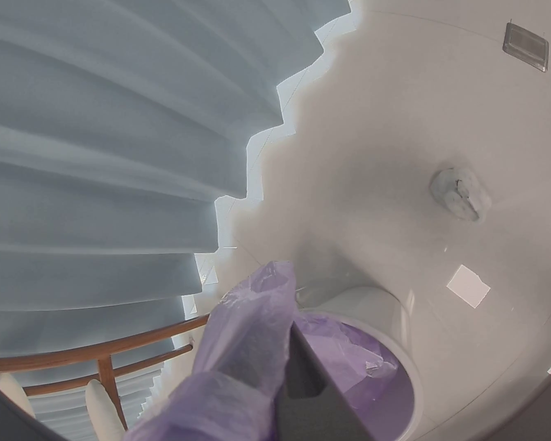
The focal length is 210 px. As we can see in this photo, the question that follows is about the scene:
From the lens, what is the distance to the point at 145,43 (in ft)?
0.740

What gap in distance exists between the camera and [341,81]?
44.5 centimetres

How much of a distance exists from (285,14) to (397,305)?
23.78 inches

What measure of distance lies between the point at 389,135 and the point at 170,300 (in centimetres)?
81.0

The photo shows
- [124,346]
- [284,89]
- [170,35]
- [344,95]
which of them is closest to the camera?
[170,35]

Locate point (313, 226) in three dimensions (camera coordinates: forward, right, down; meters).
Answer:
(0.489, 0.087, 0.014)

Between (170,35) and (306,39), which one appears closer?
(170,35)

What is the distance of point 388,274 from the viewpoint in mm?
392

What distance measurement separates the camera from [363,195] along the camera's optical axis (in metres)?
0.424

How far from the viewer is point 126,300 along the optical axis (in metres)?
0.445

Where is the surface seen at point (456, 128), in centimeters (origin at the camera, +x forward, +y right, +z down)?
(31.4, 35.1, -17.1)

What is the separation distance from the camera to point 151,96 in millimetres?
318

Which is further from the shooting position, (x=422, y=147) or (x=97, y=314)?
(x=97, y=314)

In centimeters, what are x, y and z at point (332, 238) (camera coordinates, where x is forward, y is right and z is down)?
(46.2, 12.6, 4.0)

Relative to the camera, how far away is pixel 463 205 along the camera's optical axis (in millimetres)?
266

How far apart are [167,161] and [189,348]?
2.258 ft

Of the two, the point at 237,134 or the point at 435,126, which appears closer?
the point at 435,126

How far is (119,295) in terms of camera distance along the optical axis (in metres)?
0.434

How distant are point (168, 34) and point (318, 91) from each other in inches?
14.73

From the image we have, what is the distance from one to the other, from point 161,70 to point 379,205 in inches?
18.81

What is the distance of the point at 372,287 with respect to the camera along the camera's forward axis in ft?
1.336

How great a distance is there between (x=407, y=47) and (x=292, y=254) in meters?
0.564

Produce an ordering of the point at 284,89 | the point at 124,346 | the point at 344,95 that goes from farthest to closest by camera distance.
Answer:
1. the point at 284,89
2. the point at 344,95
3. the point at 124,346
